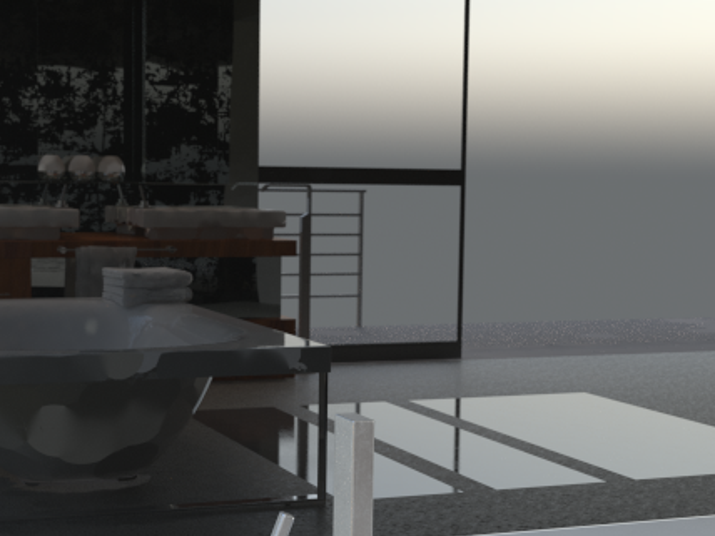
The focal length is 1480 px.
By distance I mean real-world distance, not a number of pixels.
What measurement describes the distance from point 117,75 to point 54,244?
378 millimetres

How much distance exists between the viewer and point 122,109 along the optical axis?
123 inches

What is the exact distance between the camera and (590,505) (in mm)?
3636

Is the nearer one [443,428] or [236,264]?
[236,264]

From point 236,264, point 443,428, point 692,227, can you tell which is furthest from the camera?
point 692,227

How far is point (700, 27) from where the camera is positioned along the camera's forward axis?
367 cm

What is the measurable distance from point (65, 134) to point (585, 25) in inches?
50.0

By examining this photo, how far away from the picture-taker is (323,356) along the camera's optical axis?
10.9ft

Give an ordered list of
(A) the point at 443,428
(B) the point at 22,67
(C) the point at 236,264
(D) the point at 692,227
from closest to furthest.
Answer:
(B) the point at 22,67 → (C) the point at 236,264 → (A) the point at 443,428 → (D) the point at 692,227

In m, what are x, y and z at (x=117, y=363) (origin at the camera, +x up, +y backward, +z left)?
(-0.20, -3.16, 0.51)

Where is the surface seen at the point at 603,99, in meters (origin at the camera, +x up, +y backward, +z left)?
(0.40, -3.57, -0.59)

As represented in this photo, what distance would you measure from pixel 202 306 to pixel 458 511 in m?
0.81

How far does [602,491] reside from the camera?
3645 mm

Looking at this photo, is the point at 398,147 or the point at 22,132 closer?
the point at 22,132

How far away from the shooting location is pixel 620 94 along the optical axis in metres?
3.59

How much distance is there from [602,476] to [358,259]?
2.80ft

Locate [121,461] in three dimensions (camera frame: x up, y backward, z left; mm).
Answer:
(-418, -3170, 510)

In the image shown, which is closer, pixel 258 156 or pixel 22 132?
pixel 22 132

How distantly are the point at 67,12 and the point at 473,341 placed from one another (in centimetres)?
119

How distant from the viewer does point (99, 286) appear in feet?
10.3

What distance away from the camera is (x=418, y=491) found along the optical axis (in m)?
3.45

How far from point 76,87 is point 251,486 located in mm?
953

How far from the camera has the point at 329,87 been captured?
130 inches
